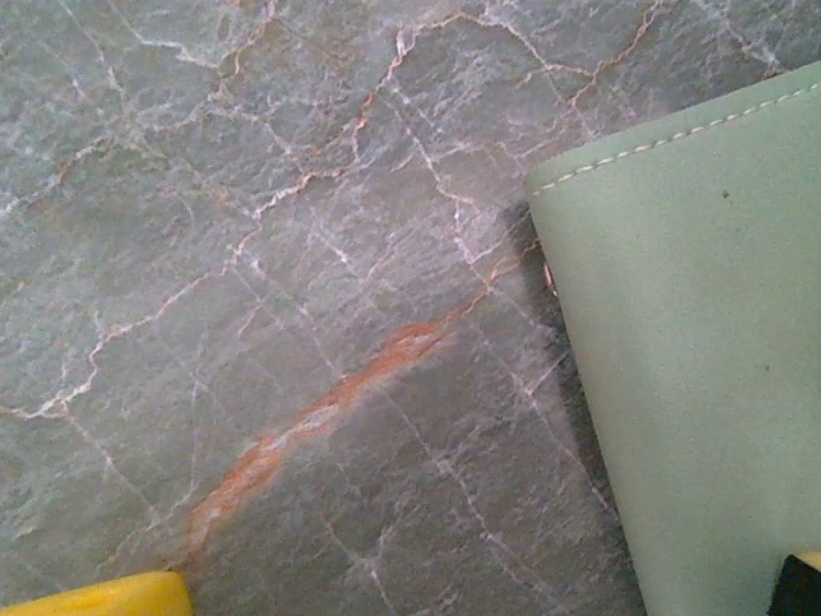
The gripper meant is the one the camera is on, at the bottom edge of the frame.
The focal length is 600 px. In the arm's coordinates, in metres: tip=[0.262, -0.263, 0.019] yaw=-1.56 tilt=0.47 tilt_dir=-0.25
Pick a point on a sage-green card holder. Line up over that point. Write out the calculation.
Sage-green card holder: at (739, 243)
Going straight down, the gripper lands at: (475, 568)
Offset right in the image ≈ 0.039 m
Offset up in the image ≈ 0.053 m
Image right, in the arm's axes = (cos(yaw), sin(yaw)) = (cos(-1.56), sin(-1.56)) = (0.011, -1.000)
Image up, in the arm's axes = (-sin(yaw), cos(yaw)) = (1.000, 0.011)
Move = offset right × image right + offset up × image up = 0.039 × (0.011, -1.000) + 0.053 × (1.000, 0.011) = (0.053, -0.038) m
Goal = tip + move = (0.262, -0.263) + (0.053, -0.038) = (0.315, -0.301) m
Distance to move = √(0.053² + (-0.038)²) = 0.065 m
Lined up before the move (within 0.02 m)? 0.065 ≥ 0.02, so no
